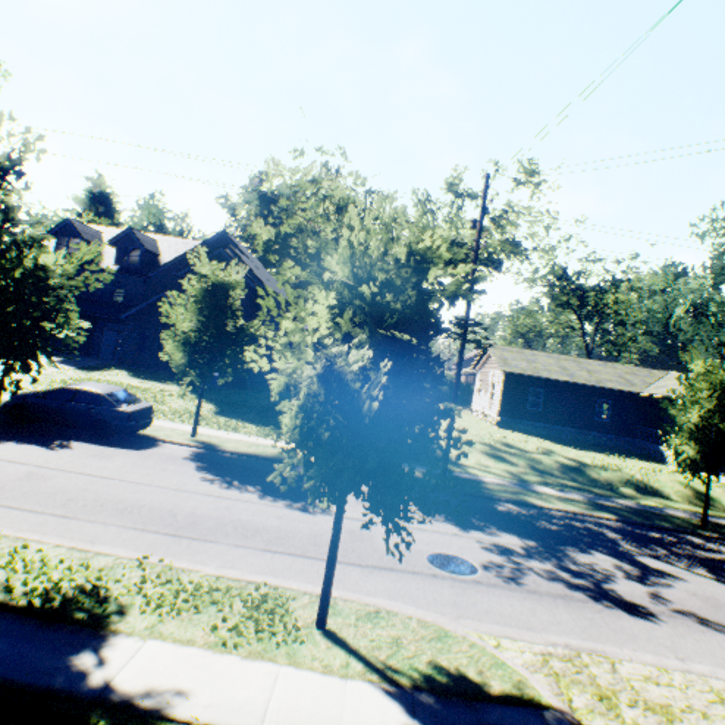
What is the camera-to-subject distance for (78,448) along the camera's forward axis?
1490 centimetres

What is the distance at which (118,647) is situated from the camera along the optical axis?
242 inches

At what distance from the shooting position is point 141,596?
733 centimetres

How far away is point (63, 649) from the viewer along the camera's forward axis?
5977 mm

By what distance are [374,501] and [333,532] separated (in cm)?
76

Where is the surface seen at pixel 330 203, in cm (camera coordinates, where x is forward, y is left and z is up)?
(1974, 134, 689)

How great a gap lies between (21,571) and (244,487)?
21.2 feet

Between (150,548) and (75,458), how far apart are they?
20.8 ft

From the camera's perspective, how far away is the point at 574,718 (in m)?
6.23

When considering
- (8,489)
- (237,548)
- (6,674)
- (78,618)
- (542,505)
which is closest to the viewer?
(6,674)

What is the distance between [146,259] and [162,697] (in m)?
37.4

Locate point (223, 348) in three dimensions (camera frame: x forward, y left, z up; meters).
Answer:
(18.16, 5.33, 0.59)

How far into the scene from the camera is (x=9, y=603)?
665cm

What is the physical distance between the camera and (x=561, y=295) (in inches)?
2568

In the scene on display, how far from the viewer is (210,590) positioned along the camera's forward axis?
7.73 metres

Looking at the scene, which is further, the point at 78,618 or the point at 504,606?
the point at 504,606

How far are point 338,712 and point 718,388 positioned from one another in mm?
17362

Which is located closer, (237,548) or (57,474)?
(237,548)

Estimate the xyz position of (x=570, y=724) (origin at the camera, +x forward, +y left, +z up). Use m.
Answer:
(6.12, -2.56, -4.41)

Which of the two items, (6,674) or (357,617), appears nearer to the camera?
(6,674)

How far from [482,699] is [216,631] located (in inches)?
142

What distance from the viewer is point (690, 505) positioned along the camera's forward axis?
21589 mm

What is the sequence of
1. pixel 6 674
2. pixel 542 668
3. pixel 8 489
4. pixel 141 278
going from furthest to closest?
pixel 141 278
pixel 8 489
pixel 542 668
pixel 6 674
